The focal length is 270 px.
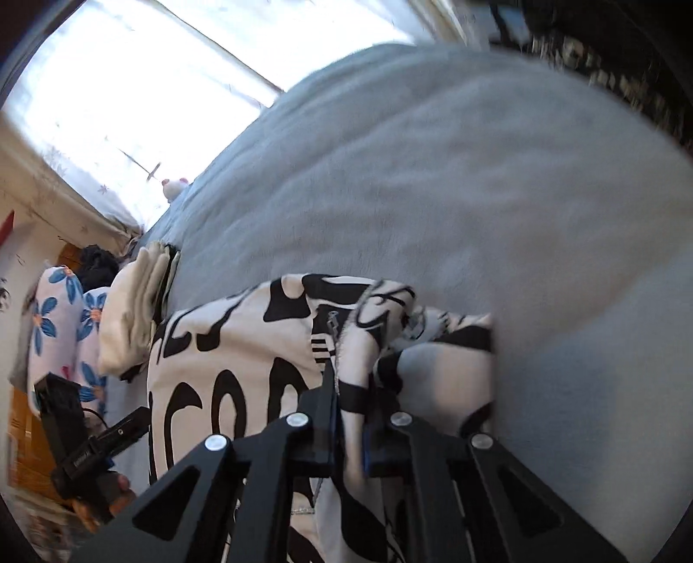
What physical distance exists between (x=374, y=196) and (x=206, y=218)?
43.8cm

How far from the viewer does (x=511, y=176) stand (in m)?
0.171

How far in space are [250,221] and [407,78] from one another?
0.371 m

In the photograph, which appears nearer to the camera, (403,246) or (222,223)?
(403,246)

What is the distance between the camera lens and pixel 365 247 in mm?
228

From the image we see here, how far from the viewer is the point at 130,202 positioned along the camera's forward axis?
3.339ft

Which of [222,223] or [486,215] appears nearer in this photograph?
[486,215]

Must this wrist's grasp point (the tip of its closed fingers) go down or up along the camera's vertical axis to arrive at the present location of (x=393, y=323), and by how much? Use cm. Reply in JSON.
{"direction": "up", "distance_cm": 2.5}

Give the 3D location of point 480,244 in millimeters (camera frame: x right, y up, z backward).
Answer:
(97, 37, -168)

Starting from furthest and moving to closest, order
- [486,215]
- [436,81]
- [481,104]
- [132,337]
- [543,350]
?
[132,337], [436,81], [481,104], [486,215], [543,350]

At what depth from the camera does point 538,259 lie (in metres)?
0.139

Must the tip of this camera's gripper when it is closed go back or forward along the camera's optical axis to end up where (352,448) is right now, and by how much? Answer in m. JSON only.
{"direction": "back", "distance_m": 0.052}

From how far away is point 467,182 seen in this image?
0.636ft

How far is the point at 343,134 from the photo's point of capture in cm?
34.8

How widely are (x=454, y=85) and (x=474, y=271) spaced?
0.314m

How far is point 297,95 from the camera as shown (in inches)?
24.76

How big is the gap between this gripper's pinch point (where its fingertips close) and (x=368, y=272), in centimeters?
10.3

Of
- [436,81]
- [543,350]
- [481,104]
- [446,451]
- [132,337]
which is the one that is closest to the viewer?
[446,451]

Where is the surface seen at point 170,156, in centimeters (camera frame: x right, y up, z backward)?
(-84.4, 68.3, -95.7)

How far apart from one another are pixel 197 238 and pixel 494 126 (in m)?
0.560

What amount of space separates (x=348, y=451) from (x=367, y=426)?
0.011 metres

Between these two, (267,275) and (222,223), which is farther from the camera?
(222,223)

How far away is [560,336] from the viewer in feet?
0.374

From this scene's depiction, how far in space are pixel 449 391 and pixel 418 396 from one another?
15 mm

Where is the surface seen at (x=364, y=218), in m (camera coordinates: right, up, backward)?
(0.020, 0.075, -0.245)

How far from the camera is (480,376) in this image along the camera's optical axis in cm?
11.3

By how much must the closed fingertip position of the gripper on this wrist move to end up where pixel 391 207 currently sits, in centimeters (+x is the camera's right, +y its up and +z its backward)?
(4.3, 11.8, -10.2)
